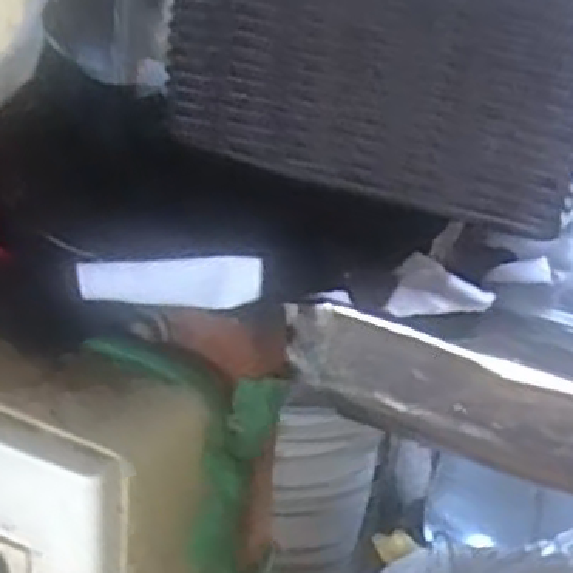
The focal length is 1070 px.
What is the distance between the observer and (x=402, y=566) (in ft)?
2.666

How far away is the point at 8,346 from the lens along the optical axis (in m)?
0.237

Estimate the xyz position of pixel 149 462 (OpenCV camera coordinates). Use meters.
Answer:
(-0.030, 0.038, 0.230)

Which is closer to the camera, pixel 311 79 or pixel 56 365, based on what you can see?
pixel 56 365

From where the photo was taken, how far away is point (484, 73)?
261mm

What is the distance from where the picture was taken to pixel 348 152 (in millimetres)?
279

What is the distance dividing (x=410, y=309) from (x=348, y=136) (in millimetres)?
69

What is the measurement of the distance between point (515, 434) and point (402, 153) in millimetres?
80

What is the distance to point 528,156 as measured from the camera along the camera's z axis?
0.857ft

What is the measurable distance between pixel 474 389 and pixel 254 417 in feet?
0.162

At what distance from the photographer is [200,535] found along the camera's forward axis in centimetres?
24.1

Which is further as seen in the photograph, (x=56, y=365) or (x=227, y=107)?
(x=227, y=107)

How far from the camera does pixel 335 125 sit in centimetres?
27.8

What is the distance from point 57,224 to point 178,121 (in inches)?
2.55

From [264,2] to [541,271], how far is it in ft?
0.317

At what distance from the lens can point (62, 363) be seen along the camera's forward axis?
0.234m

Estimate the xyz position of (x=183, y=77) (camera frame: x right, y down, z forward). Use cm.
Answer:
(-2.8, -5.6, 29.2)

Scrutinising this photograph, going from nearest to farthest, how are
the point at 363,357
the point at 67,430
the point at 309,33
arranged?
the point at 67,430 → the point at 363,357 → the point at 309,33

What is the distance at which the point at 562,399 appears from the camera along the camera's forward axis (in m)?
0.225

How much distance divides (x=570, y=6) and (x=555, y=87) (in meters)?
0.018

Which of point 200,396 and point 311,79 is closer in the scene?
point 200,396

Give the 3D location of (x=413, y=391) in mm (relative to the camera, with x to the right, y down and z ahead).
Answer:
(28, 24, 239)

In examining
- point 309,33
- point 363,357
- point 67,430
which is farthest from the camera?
point 309,33
